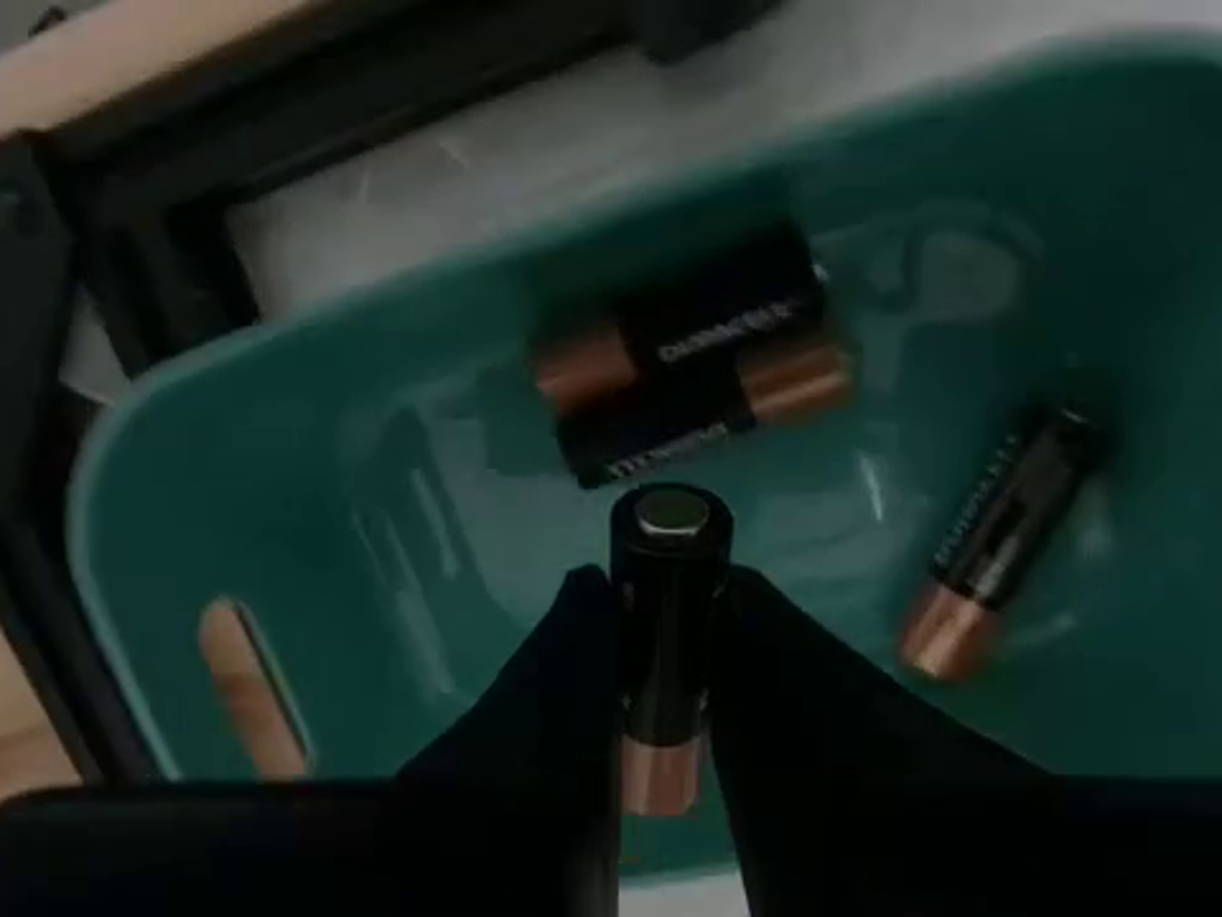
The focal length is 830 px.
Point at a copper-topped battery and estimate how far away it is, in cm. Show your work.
Position in the image: (744, 301)
Opposite edges: (534, 366), (816, 270)
Size in the image = √((816 − 534)² + (366 − 270)²) = 298 px
Physical size ≈ 4.8 cm
Depth = focal length × physical size ÷ size in the image = 830 × 4.8 ÷ 298 = 13.4 cm
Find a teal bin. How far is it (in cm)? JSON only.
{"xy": [1118, 194], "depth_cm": 10.9}
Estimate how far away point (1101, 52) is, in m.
0.07
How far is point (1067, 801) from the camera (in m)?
0.04
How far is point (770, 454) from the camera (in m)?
0.15
